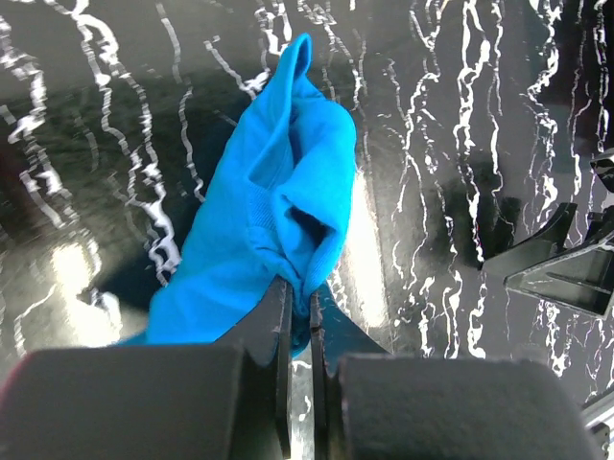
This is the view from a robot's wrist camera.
Between pixel (480, 27) and pixel (579, 100), which is further from where the shot was taken? Reply in plain English.
Answer:
Between pixel (579, 100) and pixel (480, 27), the object deeper in the scene is pixel (579, 100).
Between pixel (593, 117) and pixel (93, 275), which is further from where the shot was taken? Reply in plain English.
Answer:
Between pixel (93, 275) and pixel (593, 117), the object deeper in the scene is pixel (593, 117).
Between pixel (58, 264) and pixel (558, 318), which is further from where the shot was taken? Reply in plain English.
Answer:
Between pixel (558, 318) and pixel (58, 264), the object deeper in the scene is pixel (558, 318).
please estimate depth for pixel (575, 78)
In millimeters, please. Reply in plain English.
Answer:
The camera sees pixel (575, 78) at a depth of 445 mm.
In the actual world, pixel (579, 100) is how far from pixel (575, 78) (millimeters)? Reply in plain English.
Answer:
The direct distance between pixel (579, 100) and pixel (575, 78) works out to 28 mm.
How far do you reckon pixel (593, 117) is from pixel (93, 275) (millimeters)? Reply in plain English.
Answer:
The distance of pixel (593, 117) from pixel (93, 275) is about 584 mm.
